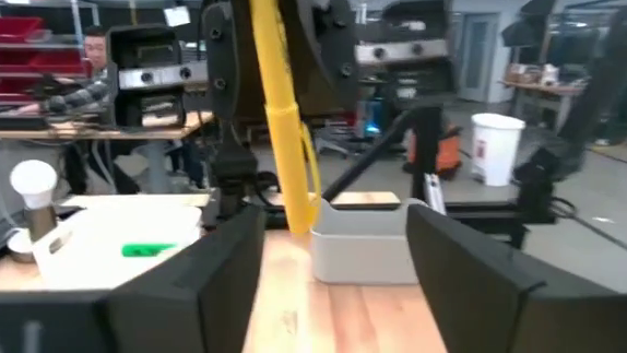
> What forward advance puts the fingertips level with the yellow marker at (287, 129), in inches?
About 1.3 inches
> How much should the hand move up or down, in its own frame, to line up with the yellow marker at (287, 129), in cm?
Up 2.1 centimeters
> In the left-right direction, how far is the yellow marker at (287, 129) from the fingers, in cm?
Left 1.7 centimeters
